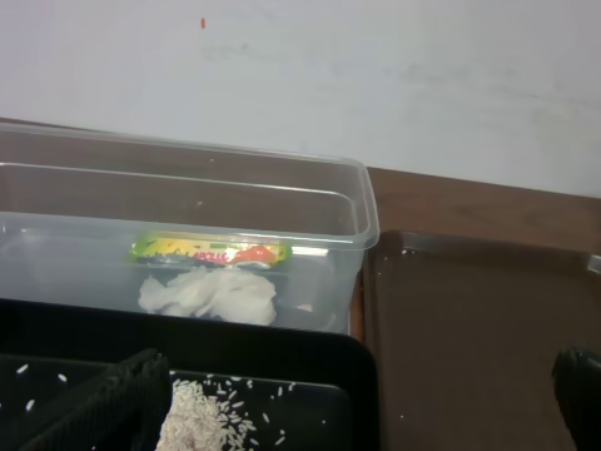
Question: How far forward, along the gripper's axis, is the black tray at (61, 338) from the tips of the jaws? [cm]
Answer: 13.2 cm

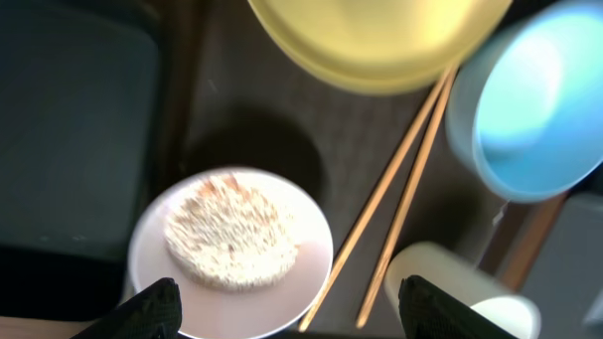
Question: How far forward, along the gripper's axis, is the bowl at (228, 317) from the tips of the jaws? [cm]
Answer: 8.9 cm

